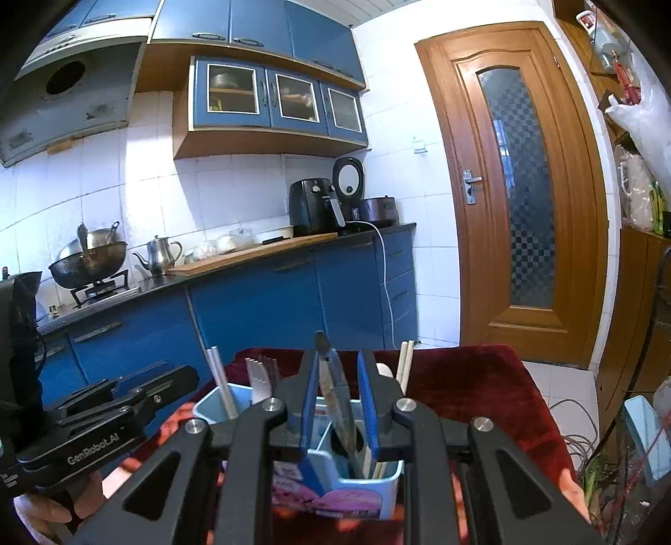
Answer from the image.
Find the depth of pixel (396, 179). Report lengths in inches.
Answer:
Around 55.9 in
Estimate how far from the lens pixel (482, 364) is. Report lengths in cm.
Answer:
Around 37.2 cm
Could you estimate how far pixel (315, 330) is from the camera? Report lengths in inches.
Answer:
Around 38.2 in
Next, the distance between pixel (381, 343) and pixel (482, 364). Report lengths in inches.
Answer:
Around 37.7 in
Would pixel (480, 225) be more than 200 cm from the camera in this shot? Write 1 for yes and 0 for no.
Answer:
0
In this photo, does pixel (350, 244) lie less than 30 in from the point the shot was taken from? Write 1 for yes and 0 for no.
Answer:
0
